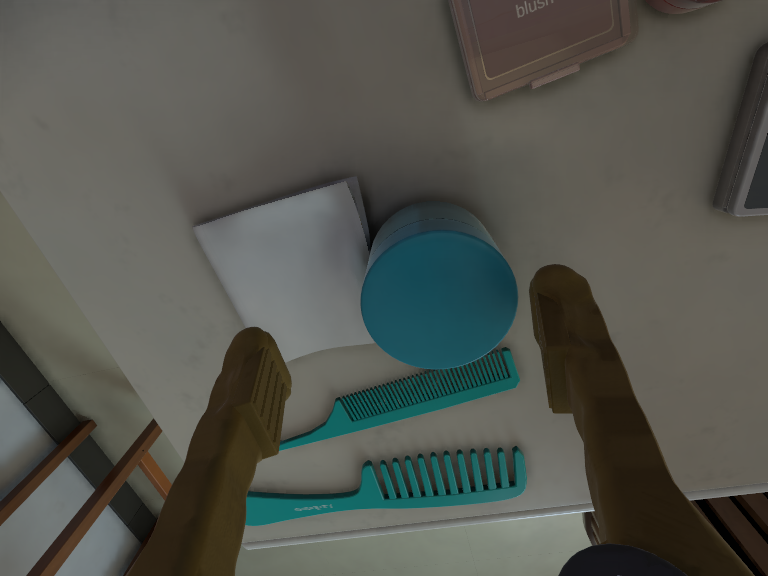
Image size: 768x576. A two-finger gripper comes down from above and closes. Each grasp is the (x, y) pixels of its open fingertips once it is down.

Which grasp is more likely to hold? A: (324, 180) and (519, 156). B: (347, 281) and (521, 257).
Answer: B

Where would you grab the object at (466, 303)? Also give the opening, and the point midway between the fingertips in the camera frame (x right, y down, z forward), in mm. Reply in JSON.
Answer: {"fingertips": [[344, 288], [526, 258]], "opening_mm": 82, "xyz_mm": [22, -6, 171]}

